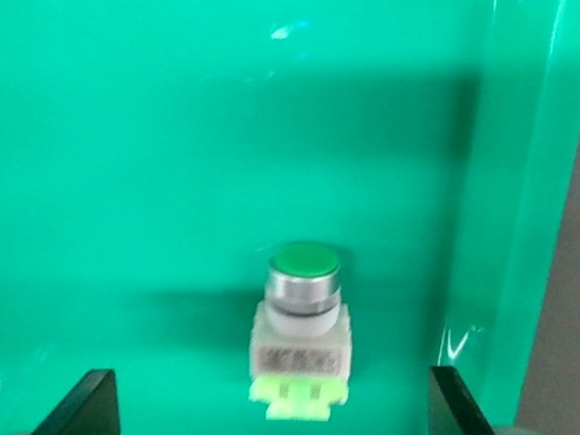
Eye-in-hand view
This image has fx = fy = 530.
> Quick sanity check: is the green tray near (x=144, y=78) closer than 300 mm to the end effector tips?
yes
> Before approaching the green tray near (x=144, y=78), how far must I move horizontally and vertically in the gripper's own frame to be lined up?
left: 47 mm / up: 103 mm
